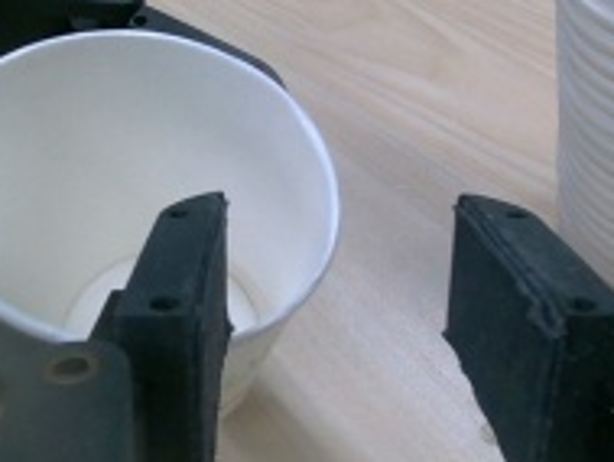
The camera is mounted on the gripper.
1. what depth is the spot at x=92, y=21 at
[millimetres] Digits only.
147
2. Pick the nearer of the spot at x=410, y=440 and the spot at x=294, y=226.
spot at x=294, y=226
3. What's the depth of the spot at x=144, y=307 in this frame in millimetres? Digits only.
74
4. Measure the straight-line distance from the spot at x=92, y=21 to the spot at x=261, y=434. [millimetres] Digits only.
125
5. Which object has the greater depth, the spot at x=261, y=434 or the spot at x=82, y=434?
spot at x=261, y=434
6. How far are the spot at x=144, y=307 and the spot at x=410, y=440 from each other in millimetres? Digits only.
138
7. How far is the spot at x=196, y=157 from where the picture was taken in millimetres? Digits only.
155
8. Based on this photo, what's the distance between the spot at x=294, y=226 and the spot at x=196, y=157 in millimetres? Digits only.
29
